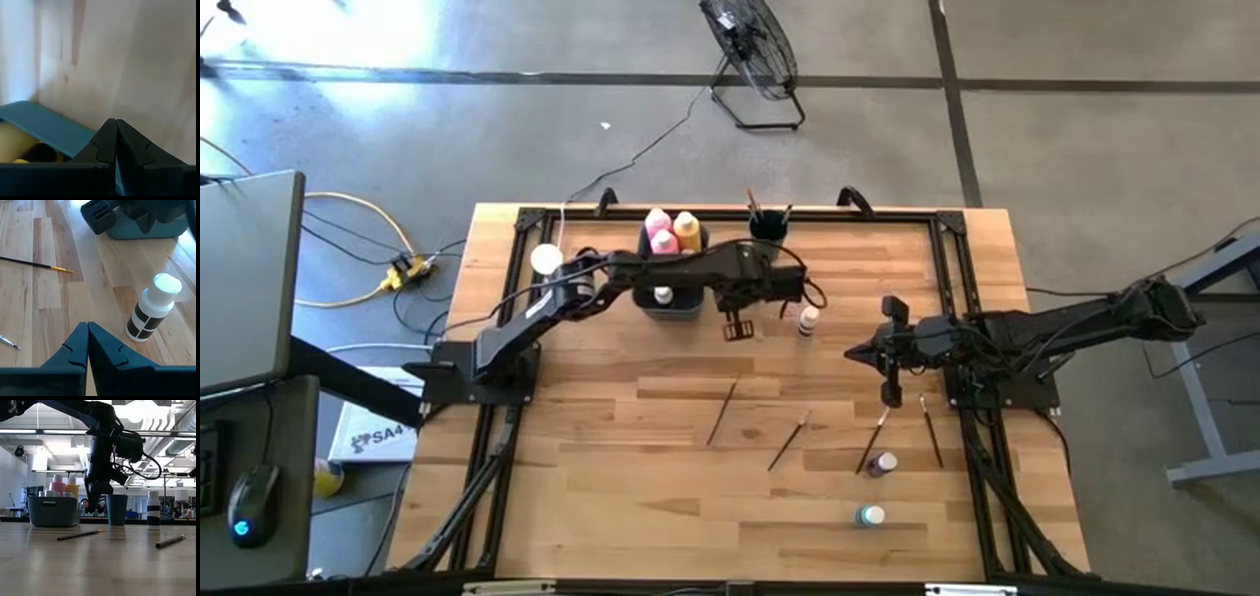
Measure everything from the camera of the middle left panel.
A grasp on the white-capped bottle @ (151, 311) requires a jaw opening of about 3.3 cm.
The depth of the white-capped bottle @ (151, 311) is 18.5 cm.
